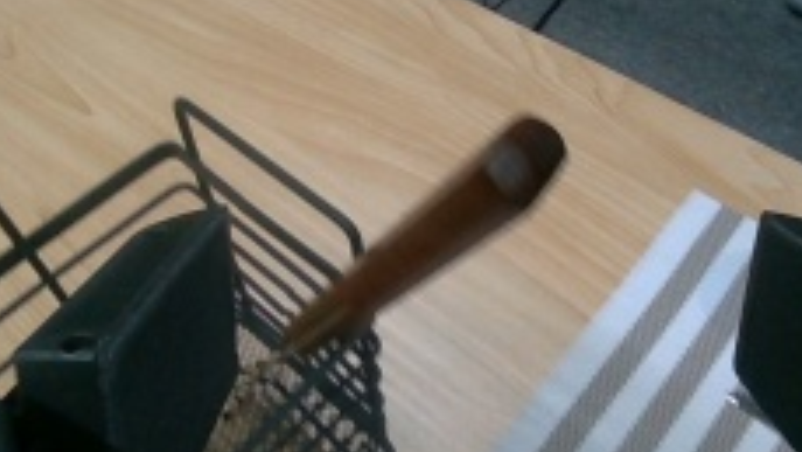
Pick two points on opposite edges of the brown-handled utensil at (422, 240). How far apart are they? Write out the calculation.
Actual span ≈ 1.1 cm
Opposite edges: (401, 217), (443, 264)
Span in pixels = sqrt((443 - 401)^2 + (264 - 217)^2) = 63 px
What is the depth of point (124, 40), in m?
0.429
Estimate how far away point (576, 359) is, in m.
0.308
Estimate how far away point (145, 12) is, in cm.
44.4
